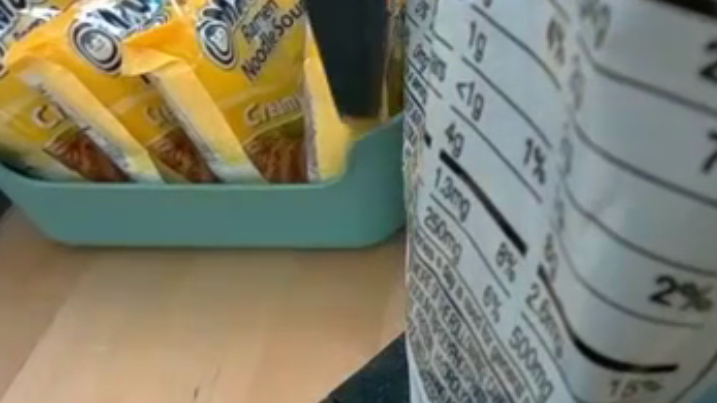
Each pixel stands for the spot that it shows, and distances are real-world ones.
> Q: distance between pixel (98, 149) and pixel (379, 251)? A rough figure will do.
about 127 millimetres
> How much is the distance from the teal tray at (191, 213) to pixel (48, 79)? A rough figure will do.
about 73 millimetres
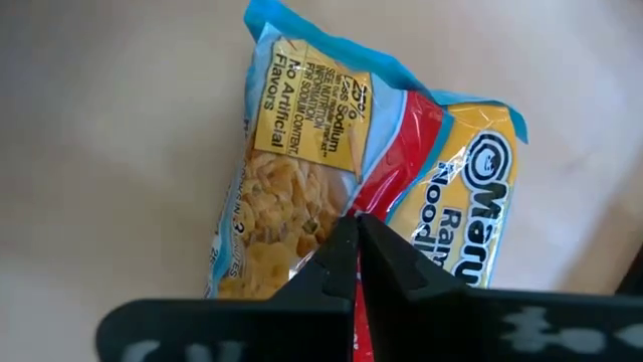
> Q: distance between the blue-edged noodle packet at (302, 181) and pixel (271, 183)? A rough figure will do.
about 10 millimetres
> How much is the distance from pixel (384, 314) to pixel (81, 228)? A rough figure will do.
about 112 millimetres
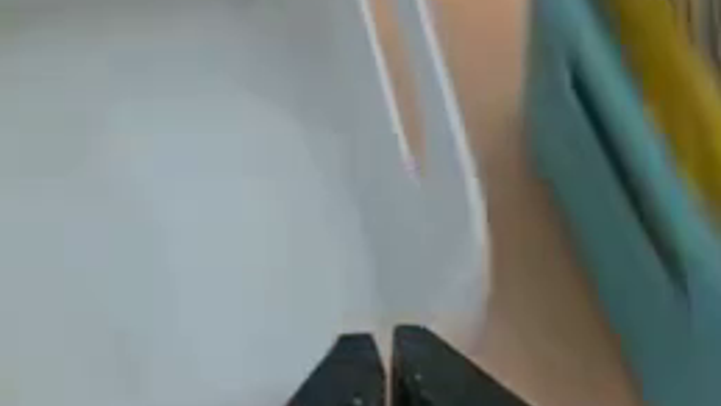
> Q: distance between pixel (54, 310) and pixel (388, 257)? A rough figure will do.
about 78 millimetres
> How much is the distance from pixel (652, 232) to the teal tray at (652, 290)? A rough figure will do.
about 16 millimetres
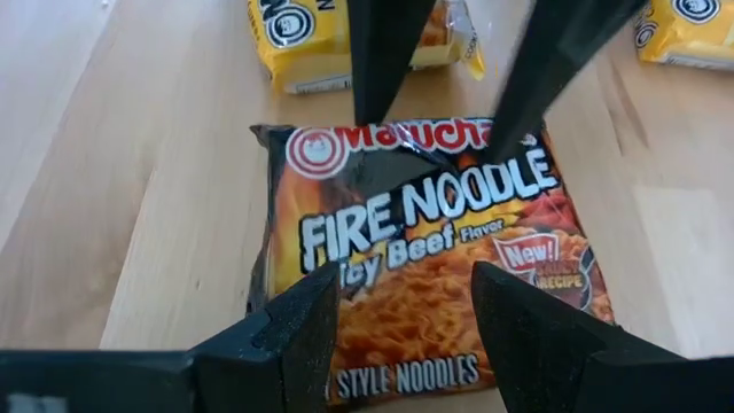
> Q: distance between the Maruchan logo at (345, 150) and pixel (147, 137)? A rough figure will do.
about 103 millimetres
> How much is the distance from pixel (344, 88) to pixel (404, 172)? A rough figure will do.
about 80 millimetres
